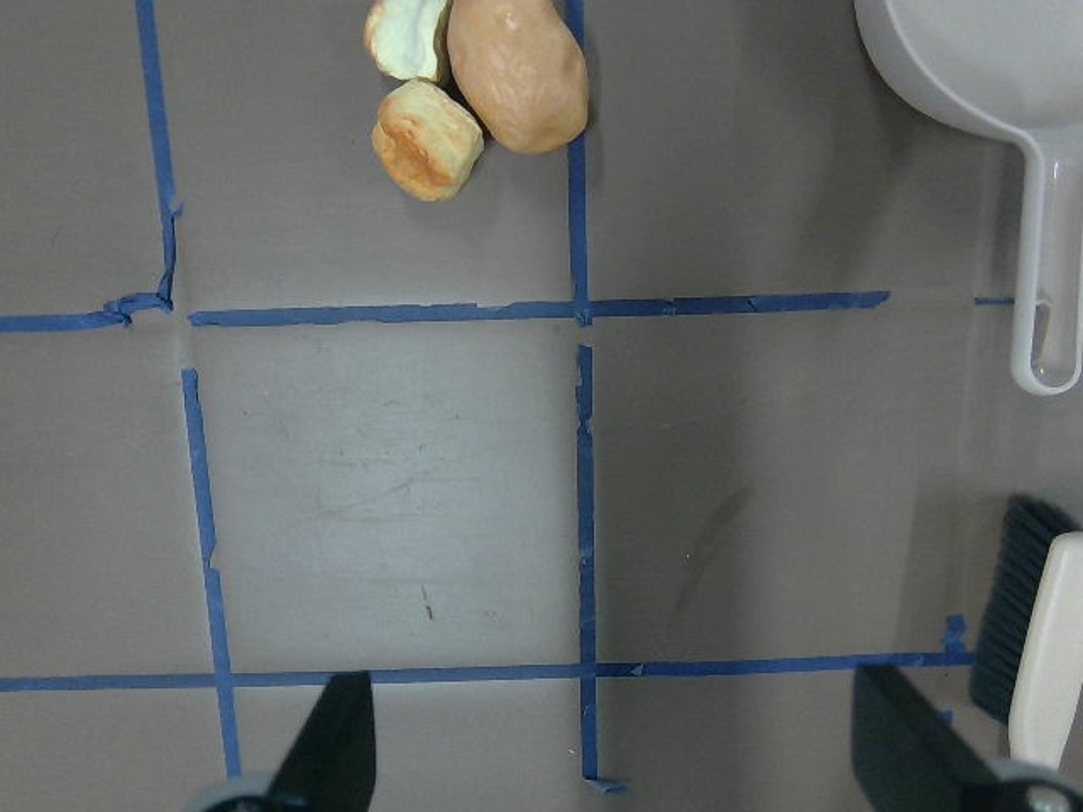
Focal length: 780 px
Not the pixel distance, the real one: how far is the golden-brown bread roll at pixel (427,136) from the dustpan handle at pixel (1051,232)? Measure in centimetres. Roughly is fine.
around 32 centimetres

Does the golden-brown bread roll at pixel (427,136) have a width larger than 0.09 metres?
nope

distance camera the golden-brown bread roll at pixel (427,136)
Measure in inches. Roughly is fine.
around 16 inches

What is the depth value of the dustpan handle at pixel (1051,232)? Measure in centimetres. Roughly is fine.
around 40 centimetres

